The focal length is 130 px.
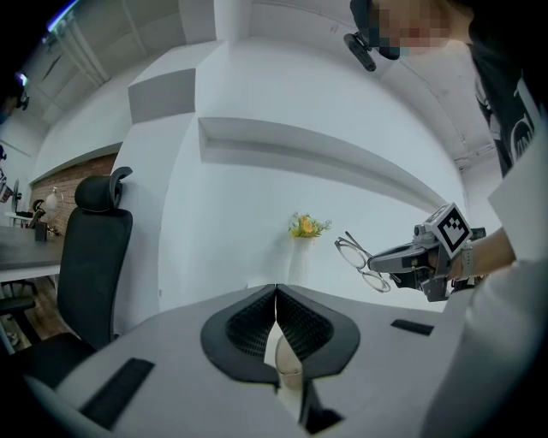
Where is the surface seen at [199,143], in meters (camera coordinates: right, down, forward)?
(-0.374, -0.380, 0.542)

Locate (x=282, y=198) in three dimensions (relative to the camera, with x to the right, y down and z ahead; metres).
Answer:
(0.038, -0.100, 0.639)

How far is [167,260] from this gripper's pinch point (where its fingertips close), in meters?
0.501

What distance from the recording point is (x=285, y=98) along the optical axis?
511 mm

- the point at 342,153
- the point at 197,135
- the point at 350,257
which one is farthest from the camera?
the point at 342,153

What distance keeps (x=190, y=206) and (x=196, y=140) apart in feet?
1.046

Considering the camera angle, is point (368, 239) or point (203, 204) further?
point (368, 239)

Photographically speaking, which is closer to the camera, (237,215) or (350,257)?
(350,257)

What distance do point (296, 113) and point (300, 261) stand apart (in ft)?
2.238

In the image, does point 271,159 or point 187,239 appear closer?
point 187,239

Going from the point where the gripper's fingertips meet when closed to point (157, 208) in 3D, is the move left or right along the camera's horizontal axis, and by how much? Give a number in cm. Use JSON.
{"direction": "left", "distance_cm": 41.9}

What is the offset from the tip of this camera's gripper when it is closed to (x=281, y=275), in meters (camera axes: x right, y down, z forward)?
(0.025, 0.223, 0.484)

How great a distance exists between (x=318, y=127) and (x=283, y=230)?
21.12 inches

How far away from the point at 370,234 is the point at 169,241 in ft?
3.434

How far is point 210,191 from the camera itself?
0.587 meters

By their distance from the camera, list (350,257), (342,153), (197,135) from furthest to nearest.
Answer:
(342,153)
(197,135)
(350,257)

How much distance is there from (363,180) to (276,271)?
0.793 meters

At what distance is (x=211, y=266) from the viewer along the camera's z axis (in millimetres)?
547

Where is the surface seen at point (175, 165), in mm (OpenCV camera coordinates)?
(-369, -199, 391)

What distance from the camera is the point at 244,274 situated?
22.37 inches

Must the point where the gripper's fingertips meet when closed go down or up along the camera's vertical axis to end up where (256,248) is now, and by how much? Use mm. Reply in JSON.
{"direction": "down", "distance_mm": 86}

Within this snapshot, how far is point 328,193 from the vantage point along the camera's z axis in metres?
0.687

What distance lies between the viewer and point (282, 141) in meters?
0.630

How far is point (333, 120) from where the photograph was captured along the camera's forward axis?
0.548 meters

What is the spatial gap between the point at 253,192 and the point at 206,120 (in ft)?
1.386

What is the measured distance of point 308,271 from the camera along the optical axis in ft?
1.596

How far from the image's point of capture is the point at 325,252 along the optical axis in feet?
2.114
